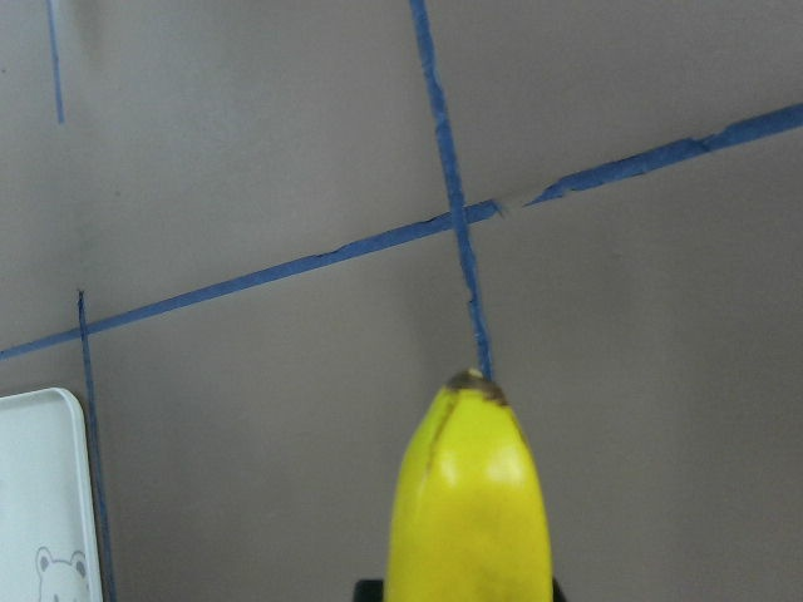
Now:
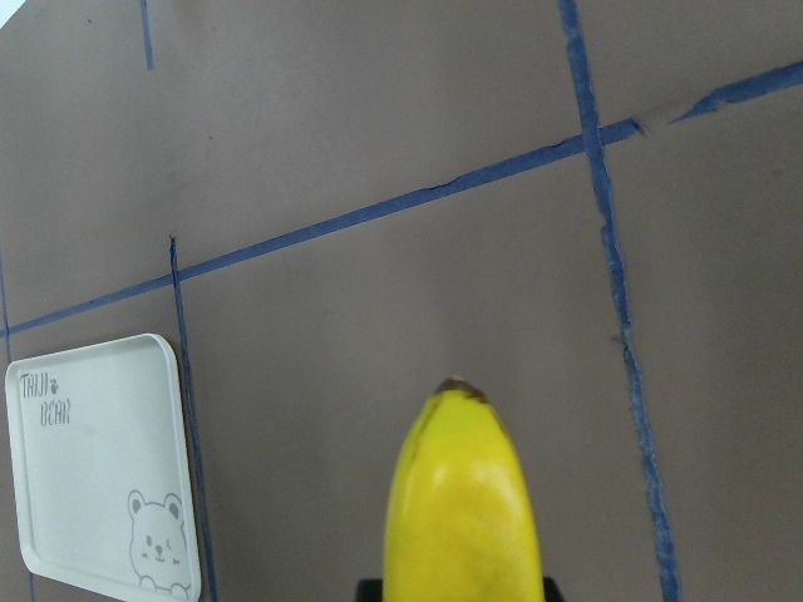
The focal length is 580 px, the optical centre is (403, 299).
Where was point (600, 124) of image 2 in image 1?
[465, 204]
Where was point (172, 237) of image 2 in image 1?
[80, 291]
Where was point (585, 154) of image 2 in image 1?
[452, 231]
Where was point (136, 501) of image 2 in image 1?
[44, 558]
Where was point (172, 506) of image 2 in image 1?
[79, 564]
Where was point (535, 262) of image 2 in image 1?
[411, 331]
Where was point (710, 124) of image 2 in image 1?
[557, 209]
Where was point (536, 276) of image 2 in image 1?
[412, 344]
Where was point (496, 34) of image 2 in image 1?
[375, 113]
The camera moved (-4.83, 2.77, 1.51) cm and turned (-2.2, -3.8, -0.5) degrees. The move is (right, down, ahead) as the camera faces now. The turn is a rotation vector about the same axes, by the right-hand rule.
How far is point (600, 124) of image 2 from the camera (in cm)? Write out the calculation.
Match in image 1: (465, 204)
Lens distortion: small
Without the rotation = (465, 204) rotated by (2.2, 3.8, 0.5) degrees = (506, 181)
Shift in x = 506 - 600 = -94 px
Pixels from centre = 506 - 403 = 103 px
Depth = (focal length * move right - pixels from centre * move ahead) / shift = (580 * (-4.83) - 103 * 1.51) / (-94) = (-2801.4 - 155.53) / (-94) = -2956.93 / (-94) = 31.5 cm
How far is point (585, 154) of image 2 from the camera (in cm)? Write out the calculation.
Match in image 1: (452, 231)
Lens distortion: small
Without the rotation = (452, 231) rotated by (2.2, 3.8, 0.5) degrees = (492, 208)
Shift in x = 492 - 585 = -93 px
Pixels from centre = 492 - 403 = 89 px
Depth = (focal length * move right - pixels from centre * move ahead) / shift = (580 * (-4.83) - 89 * 1.51) / (-93) = (-2801.4 - 134.39) / (-93) = -2935.79 / (-93) = 31.6 cm
